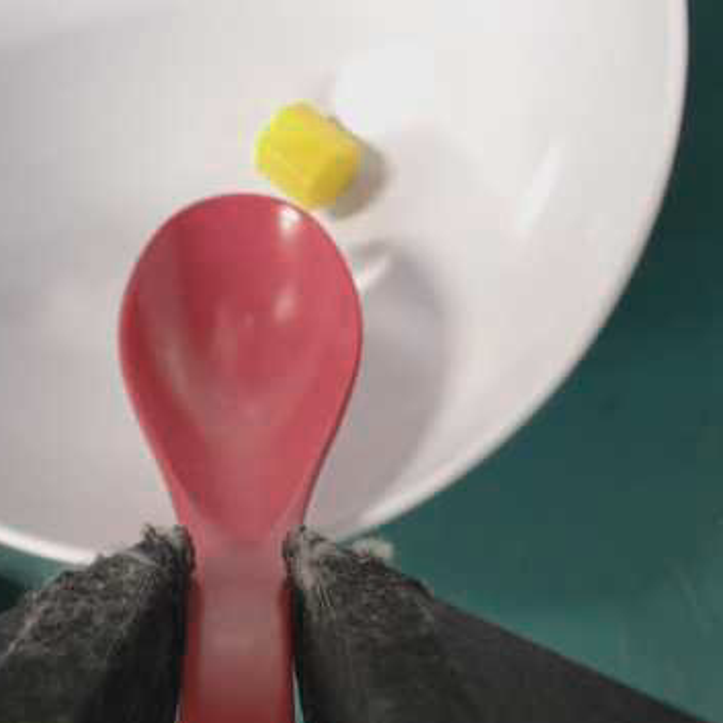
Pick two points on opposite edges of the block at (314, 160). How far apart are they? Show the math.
Physical size ≈ 1.8 cm
Edges: (269, 122), (344, 185)
Apparent size = √((344 - 269)² + (185 - 122)²) = 98 px
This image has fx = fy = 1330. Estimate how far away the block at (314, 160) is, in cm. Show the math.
Distance = focal length × physical size / apparent size = 1330 × 1.8 / 98 = 24.4 cm
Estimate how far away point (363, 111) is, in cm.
24.9
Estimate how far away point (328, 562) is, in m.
0.137
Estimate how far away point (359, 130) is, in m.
0.249
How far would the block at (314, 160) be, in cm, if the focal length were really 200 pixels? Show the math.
Distance = focal length × physical size / apparent size = 200 × 1.8 / 98 = 3.7 cm
